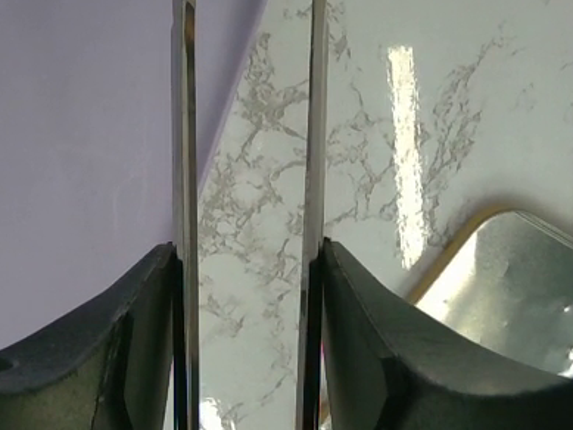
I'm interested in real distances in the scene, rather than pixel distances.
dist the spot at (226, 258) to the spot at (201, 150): 6.0 cm
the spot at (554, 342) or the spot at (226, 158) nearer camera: the spot at (226, 158)
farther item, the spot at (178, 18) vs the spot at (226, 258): the spot at (226, 258)
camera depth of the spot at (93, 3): 24.5 cm
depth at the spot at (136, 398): 9.3 cm
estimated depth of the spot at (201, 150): 27.5 cm
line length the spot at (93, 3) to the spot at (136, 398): 20.5 cm
